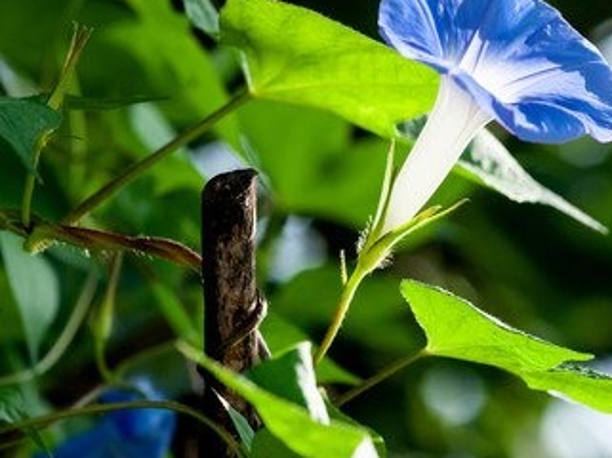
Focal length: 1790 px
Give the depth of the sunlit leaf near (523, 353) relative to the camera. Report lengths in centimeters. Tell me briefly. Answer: The sunlit leaf near (523, 353) is at a depth of 40.3cm.
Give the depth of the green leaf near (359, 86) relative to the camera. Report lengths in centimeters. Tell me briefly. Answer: The green leaf near (359, 86) is at a depth of 42.8cm.
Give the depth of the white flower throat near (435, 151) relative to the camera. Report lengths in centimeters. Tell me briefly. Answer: The white flower throat near (435, 151) is at a depth of 41.4cm.
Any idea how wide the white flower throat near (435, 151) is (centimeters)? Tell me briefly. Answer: Measured across, the white flower throat near (435, 151) comes to 1.0cm.
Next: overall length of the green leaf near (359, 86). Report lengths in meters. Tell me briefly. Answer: In the real world, the longest dimension of the green leaf near (359, 86) is about 0.104m.
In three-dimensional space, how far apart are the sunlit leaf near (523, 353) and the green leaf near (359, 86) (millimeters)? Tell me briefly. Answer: From the sunlit leaf near (523, 353) to the green leaf near (359, 86) it is 76mm.
